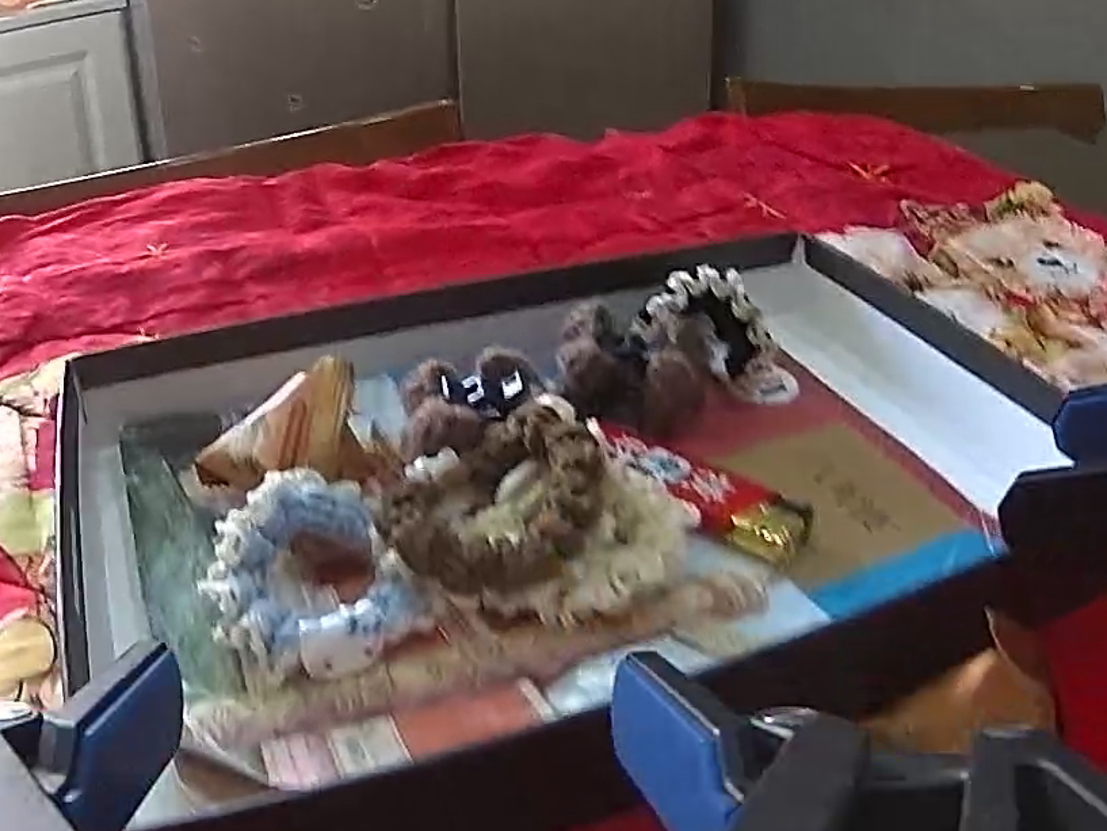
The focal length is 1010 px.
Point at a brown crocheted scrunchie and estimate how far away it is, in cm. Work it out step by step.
Location: (445, 521)
Edge pixels: (409, 567), (602, 450)
Size in the image = sqrt((602 - 409)**2 + (567 - 450)**2) = 226 px
Real size ~ 6.4 cm
Depth = focal length * real size / size in the image = 1010 * 6.4 / 226 = 28.6 cm
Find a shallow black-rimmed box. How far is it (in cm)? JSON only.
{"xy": [972, 411], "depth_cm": 33.9}
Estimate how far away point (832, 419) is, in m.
0.355
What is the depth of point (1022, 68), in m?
1.061
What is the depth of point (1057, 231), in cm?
51.7
